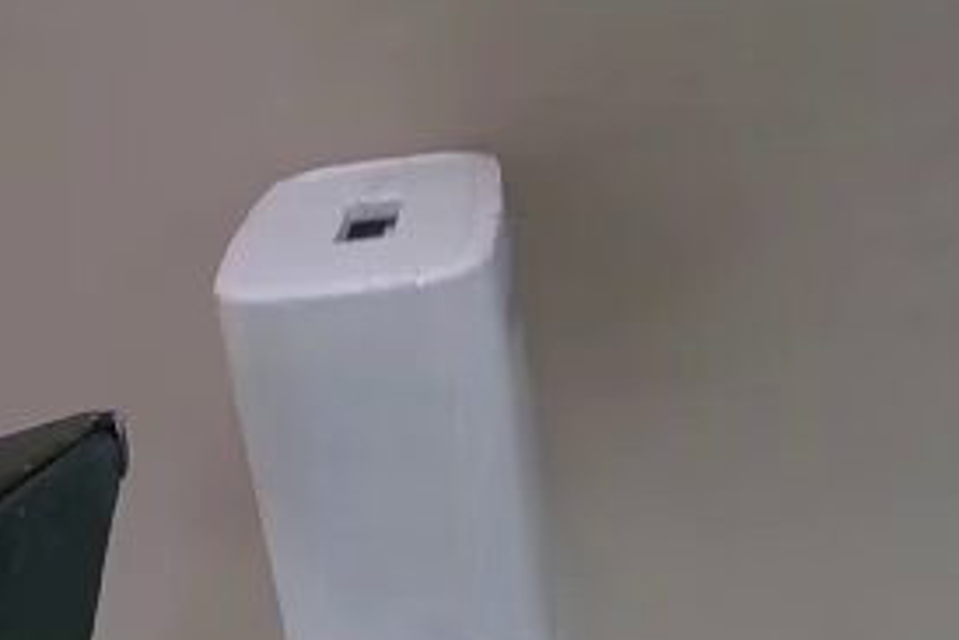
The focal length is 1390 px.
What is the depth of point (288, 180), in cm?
13.1
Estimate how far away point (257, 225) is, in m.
0.116
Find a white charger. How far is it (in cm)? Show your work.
Position in the image: (362, 278)
Edges: (261, 503), (532, 469)
Span in the image = √((532 − 261)² + (503 − 469)²) = 273 px
Actual span ≈ 2.2 cm
Distance from the camera = focal length × actual span / span in the image = 1390 × 2.2 / 273 = 11.2 cm
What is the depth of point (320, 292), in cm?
10.3
